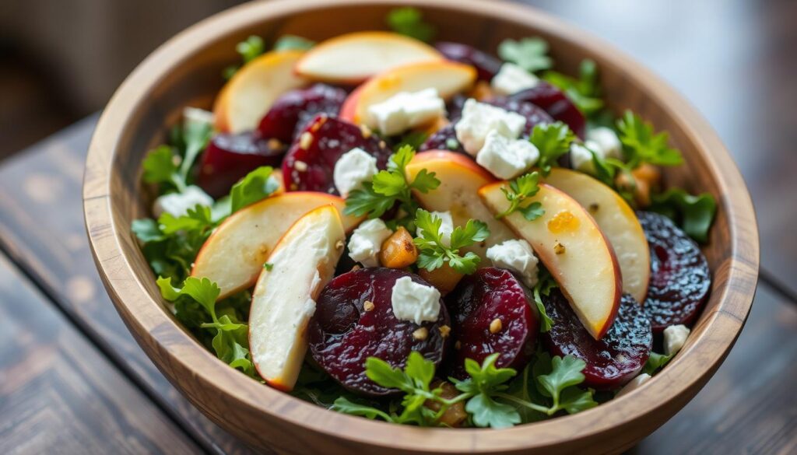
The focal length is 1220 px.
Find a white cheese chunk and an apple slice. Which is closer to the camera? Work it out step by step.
White cheese chunk: at (405, 110), depth: about 49.2 cm
Apple slice: at (293, 295), depth: about 44.6 cm
Comparison: 44.6 < 49.2
Answer: apple slice
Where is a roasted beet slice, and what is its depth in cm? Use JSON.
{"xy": [368, 328], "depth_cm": 43.4}
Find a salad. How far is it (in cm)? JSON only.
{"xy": [427, 231], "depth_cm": 44.5}
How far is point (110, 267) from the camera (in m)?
0.443
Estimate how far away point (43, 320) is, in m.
0.536
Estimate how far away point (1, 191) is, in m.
0.587
